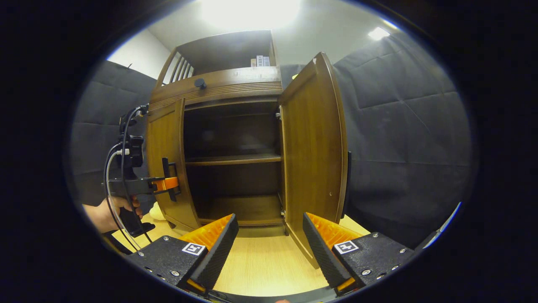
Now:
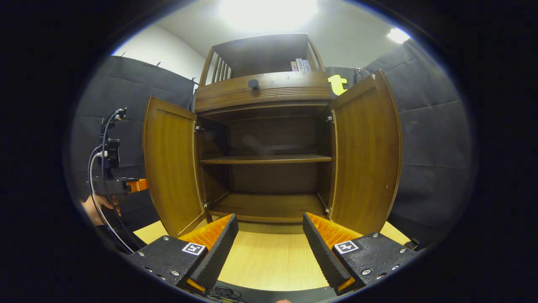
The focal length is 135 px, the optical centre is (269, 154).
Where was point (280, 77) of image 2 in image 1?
[229, 74]
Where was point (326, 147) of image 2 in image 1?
[279, 146]
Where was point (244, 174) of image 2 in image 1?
[202, 176]
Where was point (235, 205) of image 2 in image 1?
[195, 209]
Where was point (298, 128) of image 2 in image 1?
[253, 126]
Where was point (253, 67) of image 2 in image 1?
[215, 65]
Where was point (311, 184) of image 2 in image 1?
[272, 185]
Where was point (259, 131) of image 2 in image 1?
[213, 131]
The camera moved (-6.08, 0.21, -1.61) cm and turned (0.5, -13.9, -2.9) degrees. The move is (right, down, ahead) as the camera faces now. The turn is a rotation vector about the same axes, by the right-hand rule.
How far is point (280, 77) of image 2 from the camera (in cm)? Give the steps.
Match in image 1: (229, 74)
Lens distortion: too large to triangulate
Depth by eye ≈ 42.5 cm
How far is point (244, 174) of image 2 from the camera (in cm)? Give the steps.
Match in image 1: (202, 176)
Lens distortion: too large to triangulate
Depth by eye ≈ 79.4 cm
